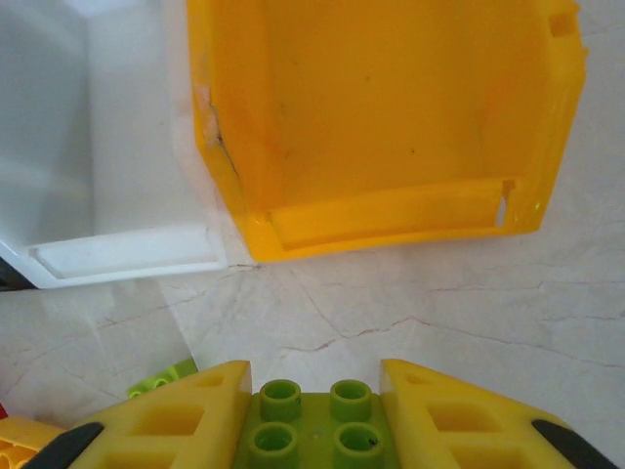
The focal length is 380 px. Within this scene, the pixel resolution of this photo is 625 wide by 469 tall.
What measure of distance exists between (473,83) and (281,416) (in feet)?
0.570

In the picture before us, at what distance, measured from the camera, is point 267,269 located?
0.677 ft

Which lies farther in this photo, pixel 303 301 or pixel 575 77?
pixel 303 301

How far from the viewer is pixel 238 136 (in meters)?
0.146

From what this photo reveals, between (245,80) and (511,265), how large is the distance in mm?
147

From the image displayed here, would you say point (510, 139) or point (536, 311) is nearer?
point (510, 139)

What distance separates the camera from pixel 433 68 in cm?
19.1

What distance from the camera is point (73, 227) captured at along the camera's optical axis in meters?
0.214

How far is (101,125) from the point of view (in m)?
0.235

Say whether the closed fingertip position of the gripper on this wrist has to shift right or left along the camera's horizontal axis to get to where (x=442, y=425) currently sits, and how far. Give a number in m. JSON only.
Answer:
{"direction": "right", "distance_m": 0.022}

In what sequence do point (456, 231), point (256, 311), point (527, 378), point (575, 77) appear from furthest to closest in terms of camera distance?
1. point (256, 311)
2. point (527, 378)
3. point (456, 231)
4. point (575, 77)

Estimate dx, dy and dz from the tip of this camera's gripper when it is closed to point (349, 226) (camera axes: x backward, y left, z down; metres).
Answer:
(-0.065, -0.015, -0.039)

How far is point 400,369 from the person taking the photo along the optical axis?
8.2 cm

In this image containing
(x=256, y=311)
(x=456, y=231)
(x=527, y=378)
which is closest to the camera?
(x=456, y=231)

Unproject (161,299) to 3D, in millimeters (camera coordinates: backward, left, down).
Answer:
(-219, 84, 36)

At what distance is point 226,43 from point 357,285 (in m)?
0.124

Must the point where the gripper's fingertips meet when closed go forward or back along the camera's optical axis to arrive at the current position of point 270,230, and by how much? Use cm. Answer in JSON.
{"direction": "forward", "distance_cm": 6.5}

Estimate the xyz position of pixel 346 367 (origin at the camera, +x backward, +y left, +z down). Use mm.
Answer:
(-193, -19, 66)

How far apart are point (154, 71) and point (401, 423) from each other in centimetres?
23.4

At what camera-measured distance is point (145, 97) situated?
22.9 centimetres

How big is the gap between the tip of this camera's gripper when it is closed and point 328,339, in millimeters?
105

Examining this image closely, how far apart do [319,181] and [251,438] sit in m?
0.143

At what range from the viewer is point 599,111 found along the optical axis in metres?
0.177

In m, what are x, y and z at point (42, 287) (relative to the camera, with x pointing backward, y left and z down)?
(-0.198, 0.138, 0.027)

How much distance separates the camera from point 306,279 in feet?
0.660

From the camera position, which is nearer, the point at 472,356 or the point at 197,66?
the point at 197,66

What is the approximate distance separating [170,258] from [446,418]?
0.144m
